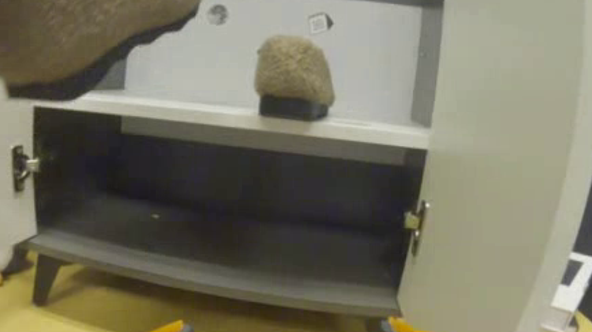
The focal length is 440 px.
required jaw opening for the fuzzy brown shoe @ 297,94 - 6.9 cm.
